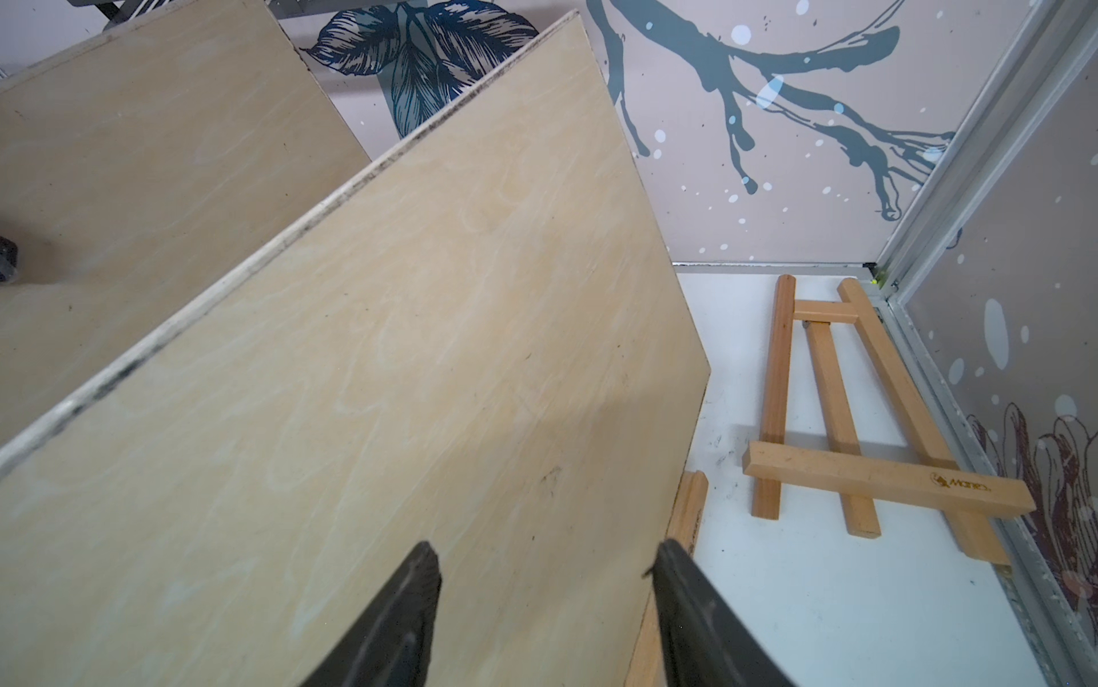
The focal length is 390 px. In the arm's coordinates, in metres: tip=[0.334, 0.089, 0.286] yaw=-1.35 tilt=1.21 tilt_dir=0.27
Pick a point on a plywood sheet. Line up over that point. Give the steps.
Plywood sheet: at (448, 378)
Where the gripper would land: (583, 646)
Error right in the picture: about -0.041 m
Error up in the picture: about 0.065 m
Picture right, in the arm's axes = (cos(yaw), sin(yaw)) = (cos(-1.35), sin(-1.35)) = (0.219, -0.976)
Picture up, in the arm's axes = (-sin(yaw), cos(yaw)) = (0.976, 0.219)
Move = error right * picture right + error up * picture up = -0.041 * (0.219, -0.976) + 0.065 * (0.976, 0.219) = (0.054, 0.054) m
Target = tip + move = (0.334, 0.089) + (0.054, 0.054) = (0.388, 0.143) m
Distance to move = sqrt(0.054^2 + 0.054^2) = 0.076 m
Lined up already (within 0.02 m)? 0.076 >= 0.02, so no
